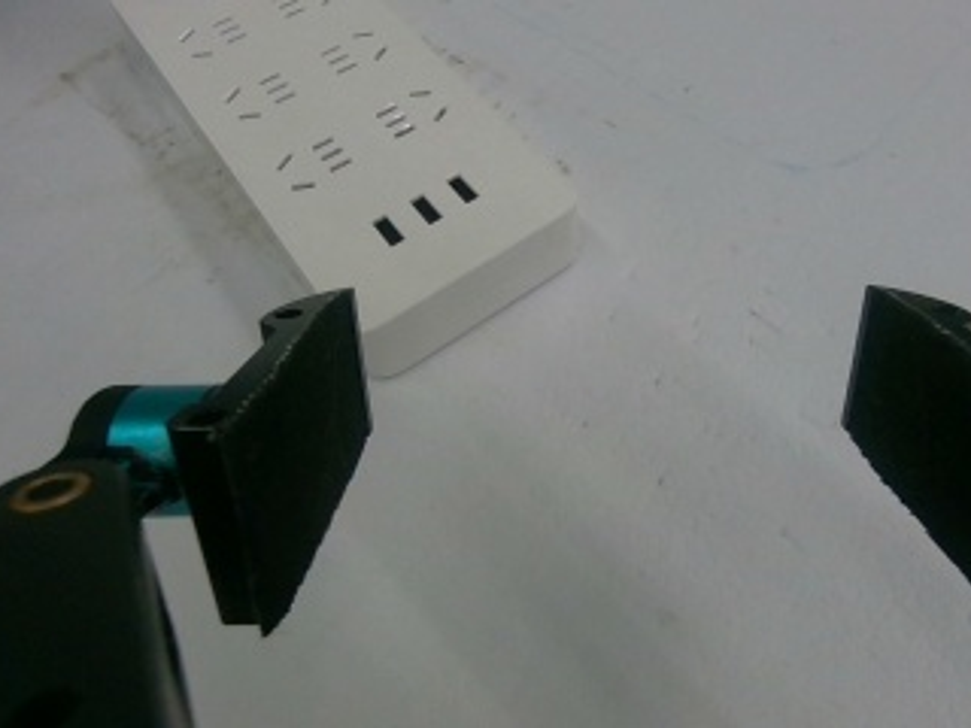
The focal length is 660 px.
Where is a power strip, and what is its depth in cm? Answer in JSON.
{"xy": [414, 204], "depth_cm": 21.1}
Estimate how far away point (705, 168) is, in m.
0.257
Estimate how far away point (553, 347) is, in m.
0.219
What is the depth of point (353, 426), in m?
0.110
